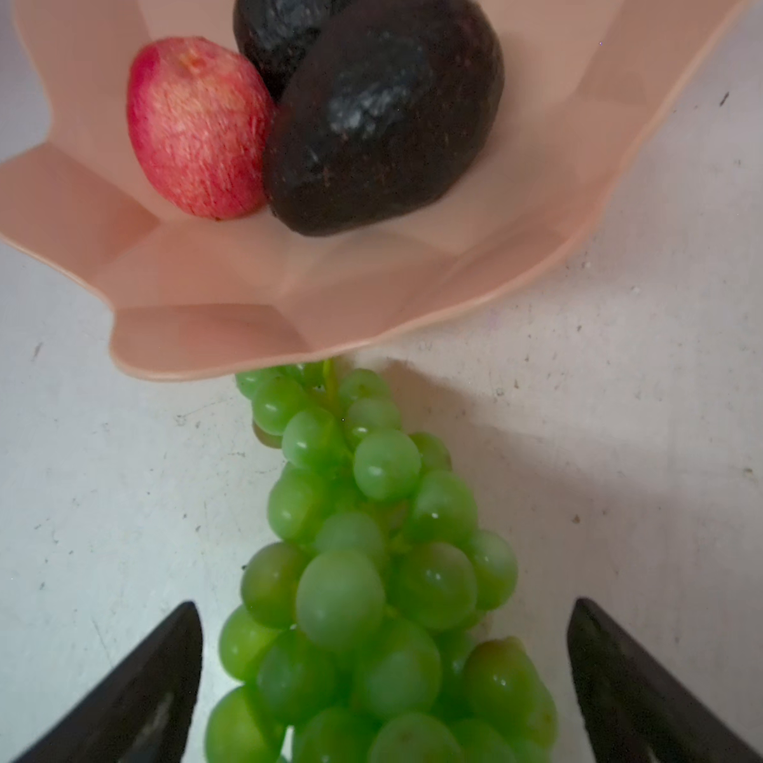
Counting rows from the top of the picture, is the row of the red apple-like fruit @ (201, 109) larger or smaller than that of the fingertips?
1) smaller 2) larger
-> 1)
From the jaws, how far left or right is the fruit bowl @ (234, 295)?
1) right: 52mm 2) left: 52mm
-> 2)
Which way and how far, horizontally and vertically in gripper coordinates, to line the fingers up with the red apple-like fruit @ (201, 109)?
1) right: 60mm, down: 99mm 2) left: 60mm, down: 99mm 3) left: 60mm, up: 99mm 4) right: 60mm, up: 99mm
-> 3)
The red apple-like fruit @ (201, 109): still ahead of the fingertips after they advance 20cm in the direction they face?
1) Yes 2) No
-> 2)
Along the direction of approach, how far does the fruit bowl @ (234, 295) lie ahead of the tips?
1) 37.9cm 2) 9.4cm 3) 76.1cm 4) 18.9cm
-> 2)
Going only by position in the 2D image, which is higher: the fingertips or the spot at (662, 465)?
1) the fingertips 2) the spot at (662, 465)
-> 2)
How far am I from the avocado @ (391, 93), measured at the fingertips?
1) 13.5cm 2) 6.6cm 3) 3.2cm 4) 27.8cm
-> 1)
